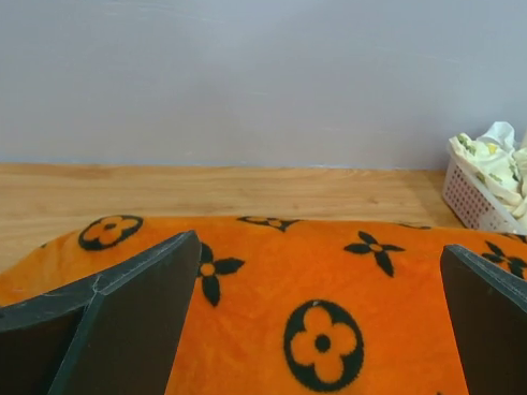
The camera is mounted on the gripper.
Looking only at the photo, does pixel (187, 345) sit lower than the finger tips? yes
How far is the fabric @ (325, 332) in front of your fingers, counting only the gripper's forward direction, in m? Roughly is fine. 0.03 m
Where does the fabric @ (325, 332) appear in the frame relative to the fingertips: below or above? below
